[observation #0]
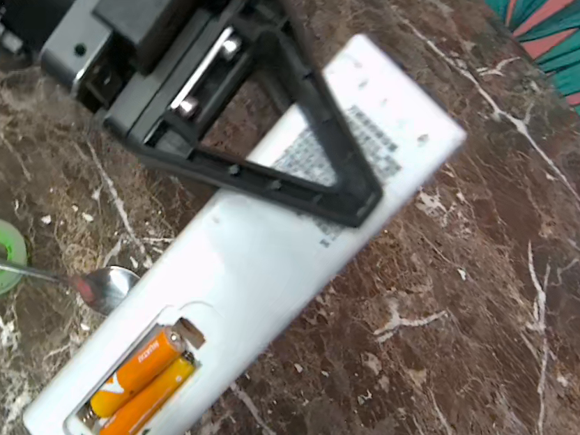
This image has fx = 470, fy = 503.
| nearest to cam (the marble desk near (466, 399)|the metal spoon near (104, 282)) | the metal spoon |
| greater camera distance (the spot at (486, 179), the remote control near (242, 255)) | the spot at (486, 179) |
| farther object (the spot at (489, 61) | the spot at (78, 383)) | the spot at (489, 61) |
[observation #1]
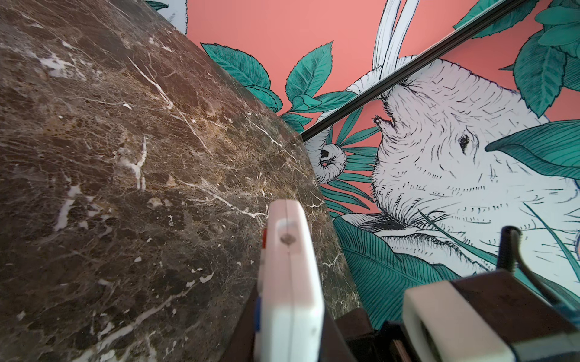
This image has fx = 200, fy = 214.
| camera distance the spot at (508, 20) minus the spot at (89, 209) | 46.5 centimeters |
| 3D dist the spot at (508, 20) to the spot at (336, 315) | 98.2 centimeters |
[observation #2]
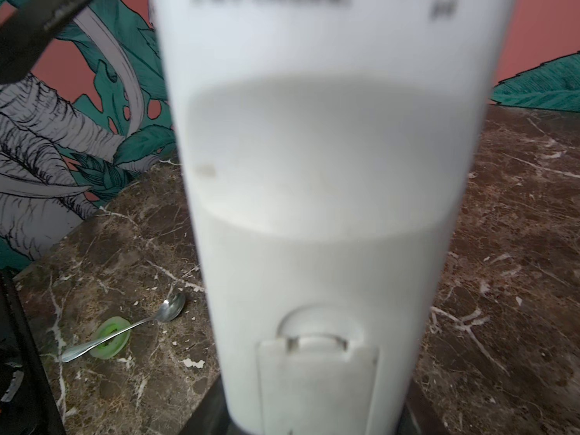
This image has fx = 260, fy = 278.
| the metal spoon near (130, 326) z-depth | 37.1 centimeters |
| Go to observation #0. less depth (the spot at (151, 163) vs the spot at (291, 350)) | the spot at (151, 163) |
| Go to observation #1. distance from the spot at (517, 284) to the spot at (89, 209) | 28.7 centimeters |
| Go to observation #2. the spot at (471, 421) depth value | 6.5 centimeters |
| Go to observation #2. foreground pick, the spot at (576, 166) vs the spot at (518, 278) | the spot at (518, 278) |
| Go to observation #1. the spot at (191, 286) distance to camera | 22.6 centimeters |
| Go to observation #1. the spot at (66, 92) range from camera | 20.5 centimeters |
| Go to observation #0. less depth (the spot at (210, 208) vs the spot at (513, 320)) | the spot at (210, 208) |
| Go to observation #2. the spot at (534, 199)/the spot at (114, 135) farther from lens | the spot at (114, 135) |
